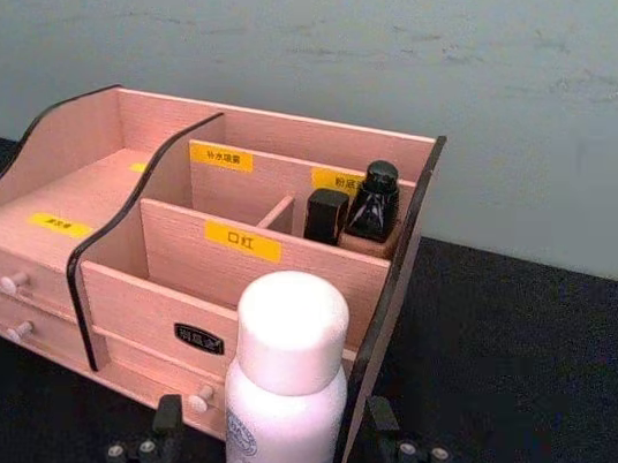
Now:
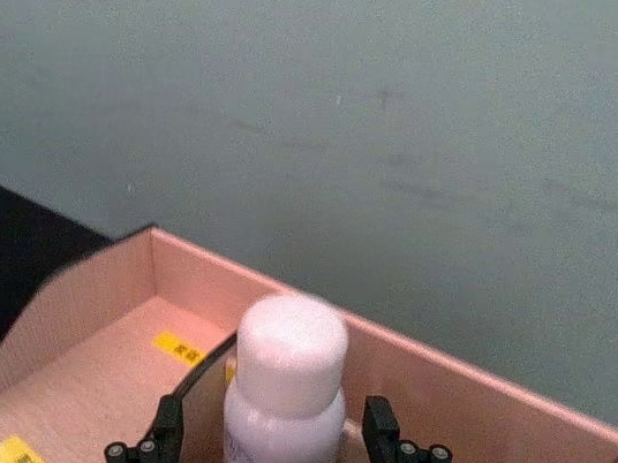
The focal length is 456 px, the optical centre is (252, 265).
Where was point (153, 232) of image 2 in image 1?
[119, 89]
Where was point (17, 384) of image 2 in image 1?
[31, 192]
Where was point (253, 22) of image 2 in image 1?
out of view
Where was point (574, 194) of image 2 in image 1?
[409, 35]
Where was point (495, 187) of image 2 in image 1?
[361, 39]
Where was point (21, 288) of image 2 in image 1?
out of view
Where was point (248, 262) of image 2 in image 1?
hidden
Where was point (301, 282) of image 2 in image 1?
hidden
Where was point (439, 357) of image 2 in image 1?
[326, 124]
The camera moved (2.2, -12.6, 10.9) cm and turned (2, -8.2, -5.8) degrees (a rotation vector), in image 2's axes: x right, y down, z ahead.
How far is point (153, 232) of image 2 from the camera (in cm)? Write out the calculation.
Match in image 1: (119, 89)
Lens distortion: small
Without the rotation = (119, 89) rotated by (-2, 8.2, 5.8) degrees = (205, 103)
Disparity in y = 103 - 232 = -129 px
Pixels from centre = 103 - 265 = -162 px
Depth = (focal length · move down - pixels from centre · move ahead) / disparity = (456 · (-12.6) - (-162) · 10.9) / (-129) = (-5745.6 - (-1765.8)) / (-129) = -3979.8 / (-129) = 30.9 cm
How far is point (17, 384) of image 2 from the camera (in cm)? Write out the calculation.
Match in image 1: (31, 192)
Lens distortion: small
Without the rotation = (31, 192) rotated by (-2, 8.2, 5.8) degrees = (115, 194)
Disparity in y = 194 - 384 = -190 px
Pixels from centre = 194 - 265 = -71 px
Depth = (focal length · move down - pixels from centre · move ahead) / disparity = (456 · (-12.6) - (-71) · 10.9) / (-190) = (-5745.6 - (-773.9)) / (-190) = -4971.7 / (-190) = 26.2 cm
